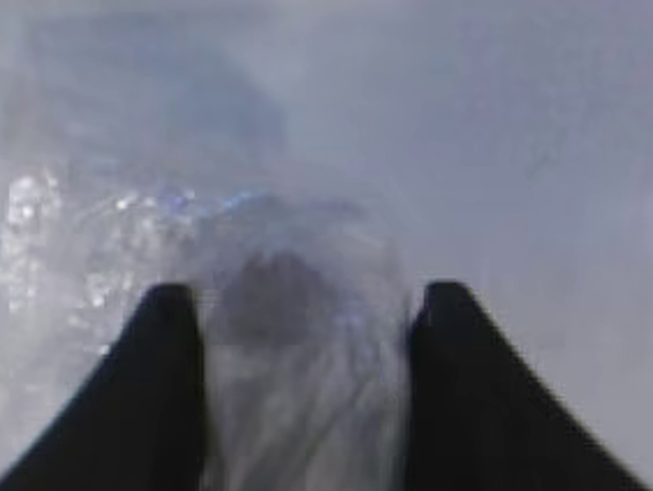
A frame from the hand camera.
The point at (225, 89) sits 13.3 centimetres from the camera.
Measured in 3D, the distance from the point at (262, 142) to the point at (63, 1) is 2.9 centimetres.
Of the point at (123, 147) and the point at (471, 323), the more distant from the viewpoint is the point at (123, 147).
